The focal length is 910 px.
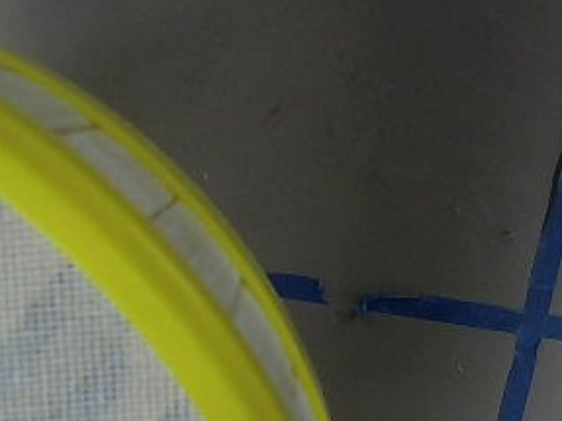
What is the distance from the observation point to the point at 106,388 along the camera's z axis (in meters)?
0.140

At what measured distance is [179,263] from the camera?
4.26 inches

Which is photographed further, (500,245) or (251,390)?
(500,245)

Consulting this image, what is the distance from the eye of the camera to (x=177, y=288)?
0.105 m

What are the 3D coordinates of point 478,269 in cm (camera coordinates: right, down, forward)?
(7.6, 2.3, 34.9)

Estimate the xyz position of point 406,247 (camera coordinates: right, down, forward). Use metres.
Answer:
(0.048, 0.014, 0.348)

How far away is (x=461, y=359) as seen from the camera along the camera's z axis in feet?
1.166

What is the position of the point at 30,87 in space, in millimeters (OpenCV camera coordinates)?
(-35, -17, 128)

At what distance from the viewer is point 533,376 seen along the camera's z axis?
35.7 centimetres

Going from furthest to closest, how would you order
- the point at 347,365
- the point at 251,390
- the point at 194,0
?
the point at 347,365
the point at 194,0
the point at 251,390

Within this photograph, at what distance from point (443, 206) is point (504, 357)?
6.6 cm

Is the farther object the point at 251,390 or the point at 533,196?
the point at 533,196

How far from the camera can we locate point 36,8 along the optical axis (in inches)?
13.17

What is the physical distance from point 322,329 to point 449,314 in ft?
0.164

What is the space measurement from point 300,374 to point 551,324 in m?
0.235

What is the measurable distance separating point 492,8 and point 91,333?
240mm

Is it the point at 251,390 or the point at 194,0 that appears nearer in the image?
the point at 251,390

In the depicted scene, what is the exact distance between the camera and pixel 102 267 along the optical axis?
10.3 centimetres

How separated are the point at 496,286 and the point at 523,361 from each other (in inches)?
1.30

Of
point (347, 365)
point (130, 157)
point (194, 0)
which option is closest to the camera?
point (130, 157)

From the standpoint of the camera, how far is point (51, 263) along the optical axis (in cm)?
13.6

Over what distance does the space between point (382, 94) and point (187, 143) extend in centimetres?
7.5

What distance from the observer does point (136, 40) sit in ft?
1.102
